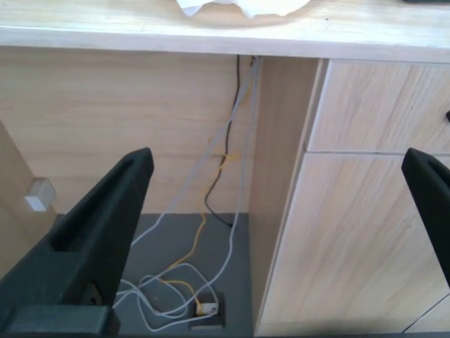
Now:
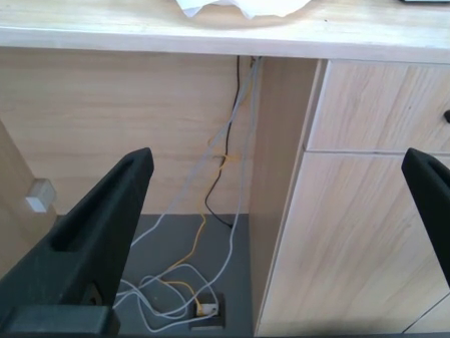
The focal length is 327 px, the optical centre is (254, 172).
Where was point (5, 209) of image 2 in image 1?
[4, 208]
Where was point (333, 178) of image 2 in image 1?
[333, 178]
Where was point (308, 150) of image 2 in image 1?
[308, 151]
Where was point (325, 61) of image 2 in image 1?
[326, 61]
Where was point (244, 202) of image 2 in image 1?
[243, 201]
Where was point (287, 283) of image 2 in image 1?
[287, 283]
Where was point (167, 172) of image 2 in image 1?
[167, 171]
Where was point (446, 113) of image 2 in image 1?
[448, 114]
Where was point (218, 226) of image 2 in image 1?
[218, 225]
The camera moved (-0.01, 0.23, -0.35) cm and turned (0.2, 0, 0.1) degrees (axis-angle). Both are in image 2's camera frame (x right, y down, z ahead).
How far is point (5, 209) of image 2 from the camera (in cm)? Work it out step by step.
In image 1: (4, 208)
Lens distortion: small
Corrected for the turn = (4, 208) rotated by (-0.2, 0, -0.1) degrees = (4, 210)
Disparity in x = 4 - 5 = -1 px, too small to triangulate
Estimated depth ≈ 97.1 cm
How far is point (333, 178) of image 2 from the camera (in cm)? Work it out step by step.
In image 1: (333, 178)
Lens distortion: small
Corrected for the turn = (333, 178) rotated by (-0.2, 0, -0.1) degrees = (333, 179)
Disparity in y = 179 - 178 = 1 px, too small to triangulate
Estimated depth ≈ 48.9 cm
